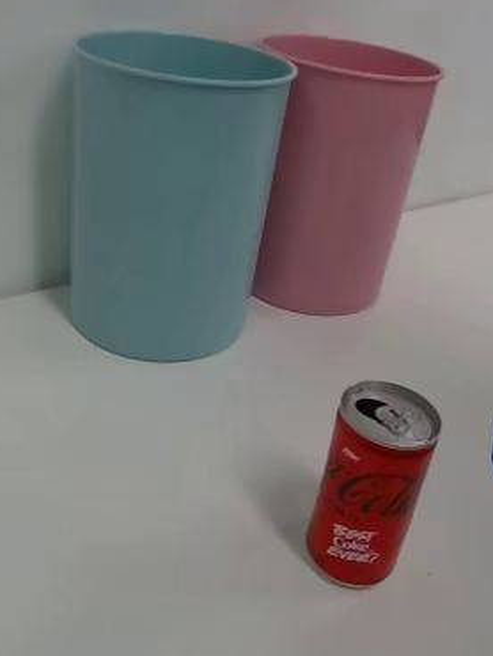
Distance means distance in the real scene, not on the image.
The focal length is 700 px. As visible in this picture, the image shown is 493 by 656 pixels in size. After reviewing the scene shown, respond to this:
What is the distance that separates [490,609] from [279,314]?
0.985 ft

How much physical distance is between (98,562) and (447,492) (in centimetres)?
22.6

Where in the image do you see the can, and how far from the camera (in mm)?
[373,509], 365 mm

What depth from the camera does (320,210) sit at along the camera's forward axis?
1.891ft

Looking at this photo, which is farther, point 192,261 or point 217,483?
point 192,261

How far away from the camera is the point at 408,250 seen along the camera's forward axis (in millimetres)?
781

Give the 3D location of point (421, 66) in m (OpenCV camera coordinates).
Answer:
(0.161, -0.240, 0.615)

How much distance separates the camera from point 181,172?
0.46 metres

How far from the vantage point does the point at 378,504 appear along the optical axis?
0.36 m

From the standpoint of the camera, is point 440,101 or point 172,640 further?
point 440,101

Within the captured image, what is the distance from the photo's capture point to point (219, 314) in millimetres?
541

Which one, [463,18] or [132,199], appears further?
[463,18]

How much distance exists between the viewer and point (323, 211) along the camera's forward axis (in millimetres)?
577

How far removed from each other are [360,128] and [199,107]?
16.2 cm

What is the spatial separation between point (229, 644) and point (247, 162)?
292 mm

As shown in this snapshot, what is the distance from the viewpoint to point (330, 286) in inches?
24.31

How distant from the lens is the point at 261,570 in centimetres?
40.1

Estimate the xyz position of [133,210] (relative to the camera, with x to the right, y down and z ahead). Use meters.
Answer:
(-0.078, -0.082, 0.476)
